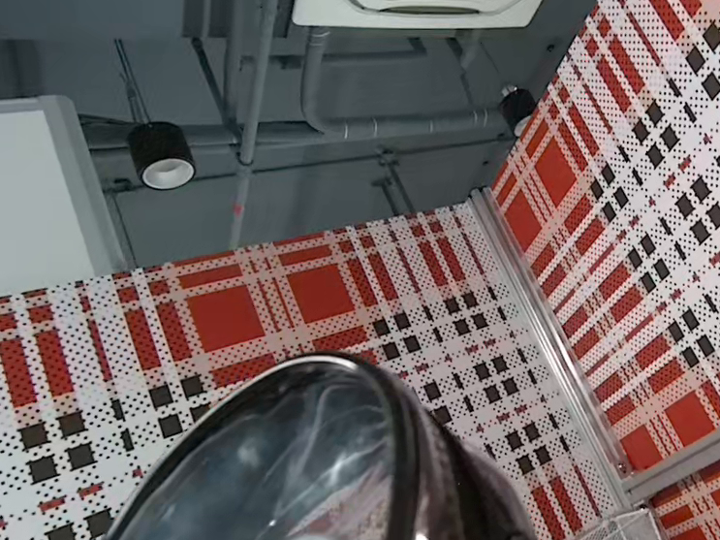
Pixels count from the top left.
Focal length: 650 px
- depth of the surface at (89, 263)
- 92.2 cm
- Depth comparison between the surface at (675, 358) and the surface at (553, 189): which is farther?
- the surface at (553, 189)
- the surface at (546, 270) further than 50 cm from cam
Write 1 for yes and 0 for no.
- 1
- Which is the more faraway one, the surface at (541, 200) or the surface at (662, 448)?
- the surface at (541, 200)
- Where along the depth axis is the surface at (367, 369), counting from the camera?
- 11.4 cm
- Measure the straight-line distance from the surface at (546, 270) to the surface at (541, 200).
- 10.0 cm
